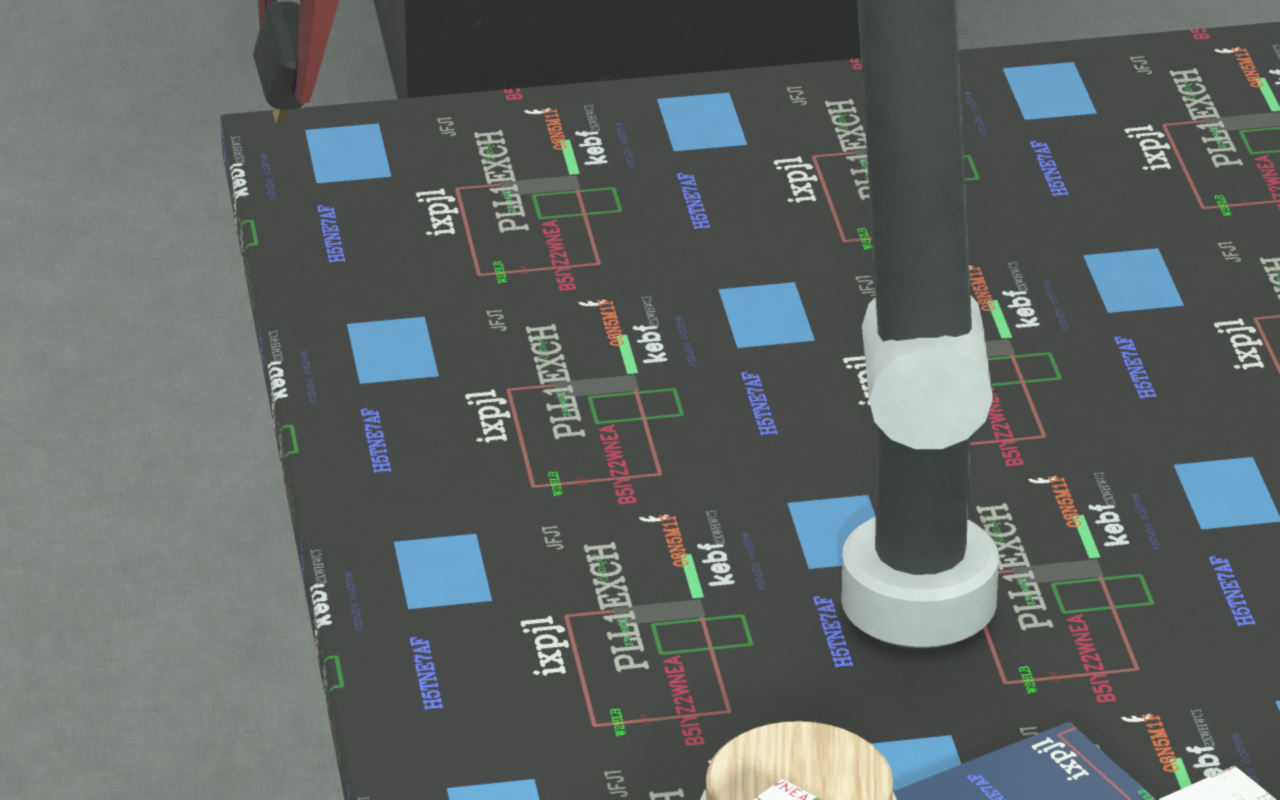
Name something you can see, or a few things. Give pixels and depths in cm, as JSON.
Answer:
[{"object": "charger", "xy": [279, 56], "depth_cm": 238.3}]

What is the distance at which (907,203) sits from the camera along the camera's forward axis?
2.432 metres

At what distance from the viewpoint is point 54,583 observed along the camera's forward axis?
416.1cm

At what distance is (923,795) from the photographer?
236.2cm

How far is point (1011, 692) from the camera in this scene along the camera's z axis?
8.306 ft

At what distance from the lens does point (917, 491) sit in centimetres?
252.3

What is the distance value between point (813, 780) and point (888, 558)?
335 mm

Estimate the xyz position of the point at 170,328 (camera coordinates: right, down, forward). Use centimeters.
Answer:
(-39.4, -6.0, 445.9)

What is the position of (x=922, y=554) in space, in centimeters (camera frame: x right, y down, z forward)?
(13.5, 7.4, 254.4)

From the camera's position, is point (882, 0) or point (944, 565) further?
point (944, 565)

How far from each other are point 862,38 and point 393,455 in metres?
0.418

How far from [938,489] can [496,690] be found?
231 mm

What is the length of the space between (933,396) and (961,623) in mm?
132

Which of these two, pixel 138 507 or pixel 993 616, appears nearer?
pixel 993 616

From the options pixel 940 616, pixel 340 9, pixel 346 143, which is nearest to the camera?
pixel 940 616

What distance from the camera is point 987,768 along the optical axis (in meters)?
2.378

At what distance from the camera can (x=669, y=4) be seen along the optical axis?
4651mm

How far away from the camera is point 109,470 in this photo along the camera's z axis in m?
4.288
